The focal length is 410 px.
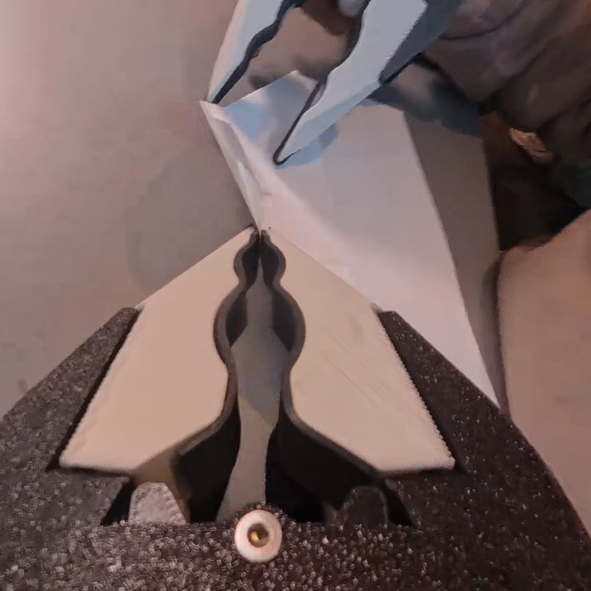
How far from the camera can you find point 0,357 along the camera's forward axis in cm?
13.6

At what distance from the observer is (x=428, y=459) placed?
0.068 meters

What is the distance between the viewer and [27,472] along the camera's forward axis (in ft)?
0.201

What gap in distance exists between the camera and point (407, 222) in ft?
0.919

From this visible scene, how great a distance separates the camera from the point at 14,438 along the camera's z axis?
0.066 meters

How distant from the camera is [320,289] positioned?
10.5cm

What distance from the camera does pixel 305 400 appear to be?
7.6 cm

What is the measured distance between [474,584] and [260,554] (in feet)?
0.083

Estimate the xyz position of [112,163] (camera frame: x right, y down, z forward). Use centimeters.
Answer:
(-8.7, -6.3, 18.4)

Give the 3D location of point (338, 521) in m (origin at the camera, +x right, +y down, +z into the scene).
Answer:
(0.006, 0.032, 0.061)

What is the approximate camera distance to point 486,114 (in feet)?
1.348

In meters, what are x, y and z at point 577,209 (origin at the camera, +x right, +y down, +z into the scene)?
(0.274, -0.086, 0.419)

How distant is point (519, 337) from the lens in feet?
0.883
